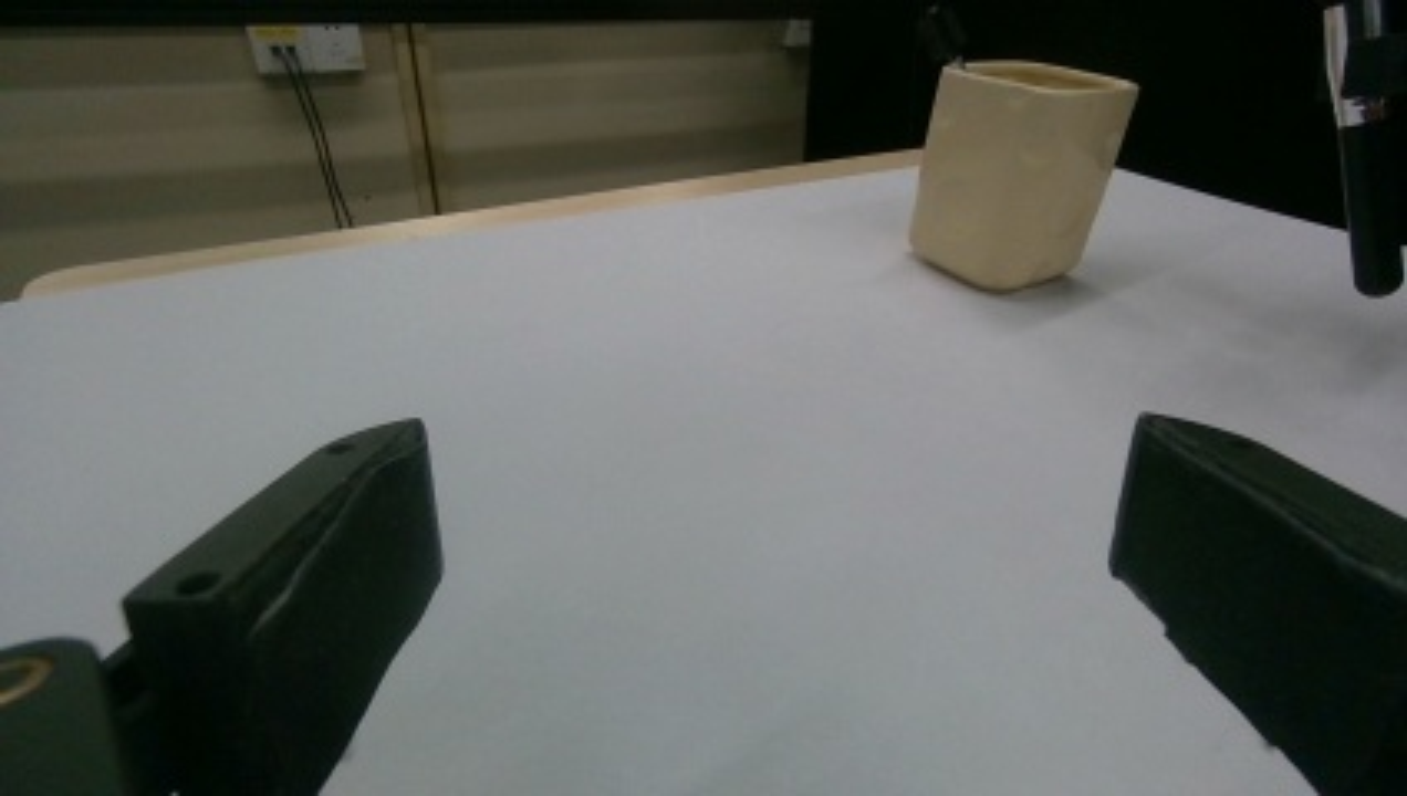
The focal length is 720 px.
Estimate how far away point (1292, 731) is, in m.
0.07
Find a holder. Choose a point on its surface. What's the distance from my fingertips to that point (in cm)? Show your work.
Where the fingertips would meet: at (765, 446), depth ~ 11.4 cm
Holder: at (1017, 170), depth ~ 36.1 cm
Forward = object depth - fingertip depth = 36.1 - 11.4 = 24.7 cm
Right of the fingertips ~ 14.8 cm
Down from the fingertips ~ -12.3 cm
Distance = sqrt(forward**2 + right**2 + down**2) = sqrt(24.7**2 + 14.8**2 + (-12.3)**2) = 31.3 cm
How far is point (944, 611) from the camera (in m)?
0.21
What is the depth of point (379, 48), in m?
1.27
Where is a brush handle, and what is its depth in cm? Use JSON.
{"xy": [1368, 164], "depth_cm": 30.6}
